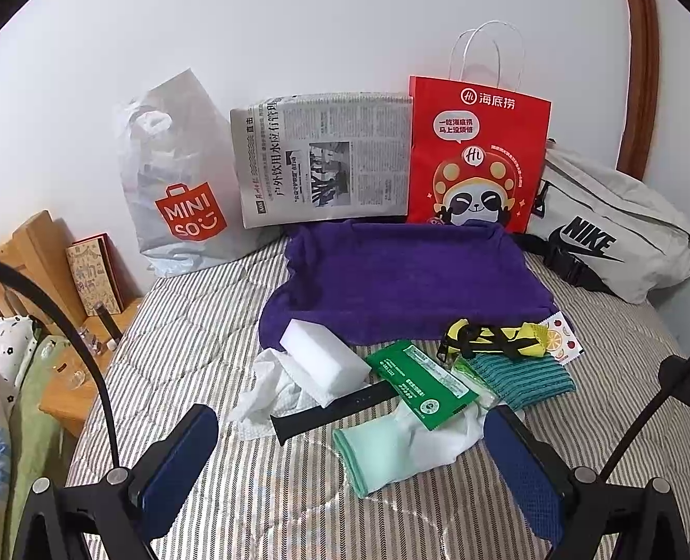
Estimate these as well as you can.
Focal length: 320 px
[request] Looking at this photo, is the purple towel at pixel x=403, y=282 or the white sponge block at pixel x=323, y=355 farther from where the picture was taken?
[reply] purple towel
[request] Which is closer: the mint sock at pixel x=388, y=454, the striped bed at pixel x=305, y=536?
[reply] striped bed
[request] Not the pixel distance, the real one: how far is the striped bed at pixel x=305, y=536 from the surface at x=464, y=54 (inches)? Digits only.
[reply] 26.9
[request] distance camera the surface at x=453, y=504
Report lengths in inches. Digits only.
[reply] 8.1
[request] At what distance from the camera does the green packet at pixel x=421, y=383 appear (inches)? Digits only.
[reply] 11.2
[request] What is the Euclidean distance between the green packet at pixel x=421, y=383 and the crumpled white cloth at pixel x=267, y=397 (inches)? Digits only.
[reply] 5.9
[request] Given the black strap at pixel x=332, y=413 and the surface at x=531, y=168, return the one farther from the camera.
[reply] surface at x=531, y=168
